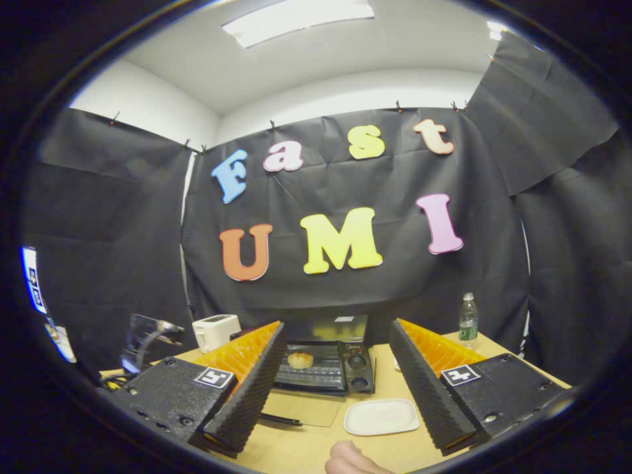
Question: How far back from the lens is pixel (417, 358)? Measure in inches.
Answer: The camera is separated from pixel (417, 358) by 3.4 in.

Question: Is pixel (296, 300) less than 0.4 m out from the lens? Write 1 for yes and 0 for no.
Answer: 0

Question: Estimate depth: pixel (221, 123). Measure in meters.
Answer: From the viewpoint of this photo, pixel (221, 123) is 1.874 m away.

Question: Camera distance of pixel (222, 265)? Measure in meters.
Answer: Along the camera's viewing axis, pixel (222, 265) is 1.075 m out.

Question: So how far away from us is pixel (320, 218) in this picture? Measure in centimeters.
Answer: The depth of pixel (320, 218) is 100.2 cm.

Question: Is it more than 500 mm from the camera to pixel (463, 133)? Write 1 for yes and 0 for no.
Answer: 1

